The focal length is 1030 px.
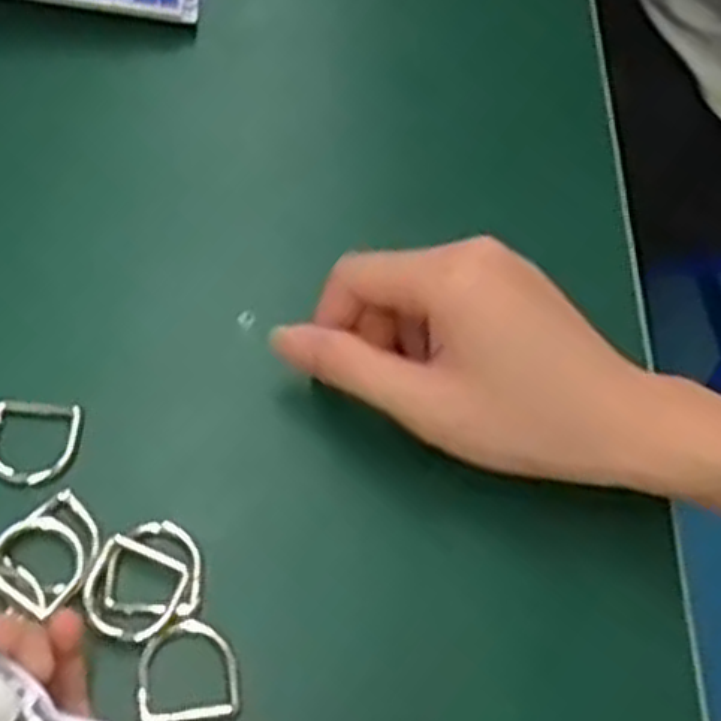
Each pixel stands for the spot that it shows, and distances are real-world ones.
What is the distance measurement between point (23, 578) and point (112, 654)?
0.129ft

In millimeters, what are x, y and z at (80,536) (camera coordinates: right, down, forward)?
(-98, 61, 360)

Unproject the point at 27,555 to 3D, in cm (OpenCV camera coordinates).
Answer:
(-11.5, 6.7, 35.5)

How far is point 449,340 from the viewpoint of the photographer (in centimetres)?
35.4

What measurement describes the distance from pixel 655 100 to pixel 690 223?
10.8 cm

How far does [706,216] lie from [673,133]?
8.0 cm

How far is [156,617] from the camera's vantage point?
353mm

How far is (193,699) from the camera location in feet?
1.114

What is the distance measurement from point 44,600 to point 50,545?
2.0 cm

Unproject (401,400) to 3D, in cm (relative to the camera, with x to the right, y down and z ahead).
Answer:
(1.4, 1.3, 36.1)

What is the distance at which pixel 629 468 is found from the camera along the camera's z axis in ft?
1.162

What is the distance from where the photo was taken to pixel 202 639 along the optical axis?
13.76 inches

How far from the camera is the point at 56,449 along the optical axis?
380 millimetres

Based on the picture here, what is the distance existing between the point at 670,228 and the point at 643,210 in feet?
0.080

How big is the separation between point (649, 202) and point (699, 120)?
8.7 centimetres

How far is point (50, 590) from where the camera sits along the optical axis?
34.9 centimetres

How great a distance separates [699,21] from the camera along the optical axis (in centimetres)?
68.2

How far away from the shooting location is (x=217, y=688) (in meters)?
0.343
